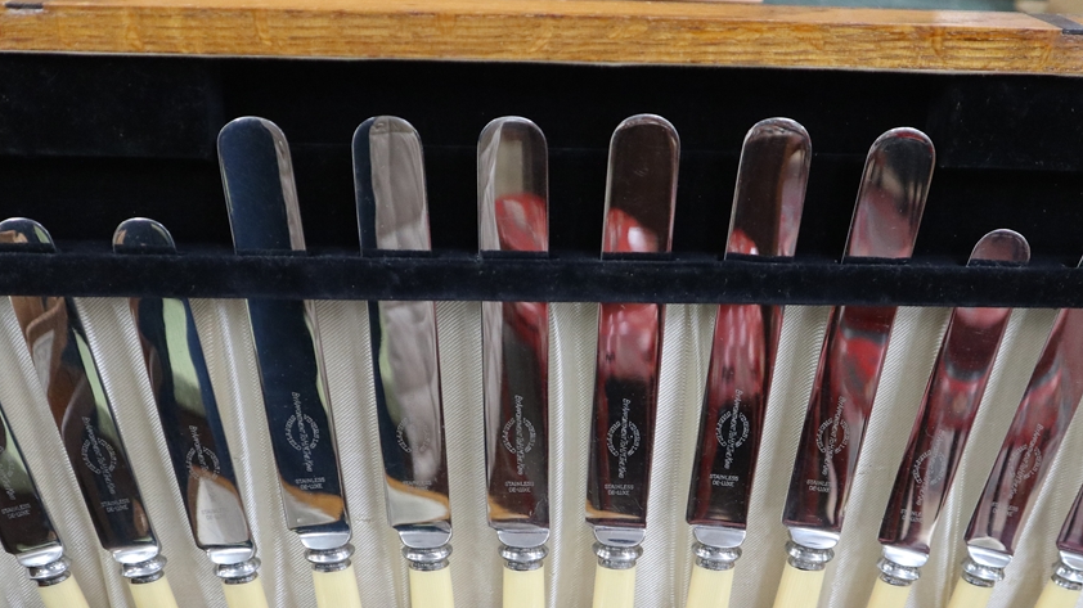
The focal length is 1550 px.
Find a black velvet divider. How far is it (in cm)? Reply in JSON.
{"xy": [542, 277], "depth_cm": 44.7}
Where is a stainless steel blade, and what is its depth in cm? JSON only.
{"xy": [287, 341], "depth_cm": 46.4}
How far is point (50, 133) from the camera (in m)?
0.44
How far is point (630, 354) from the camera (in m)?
0.47
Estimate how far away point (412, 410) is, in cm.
47.8
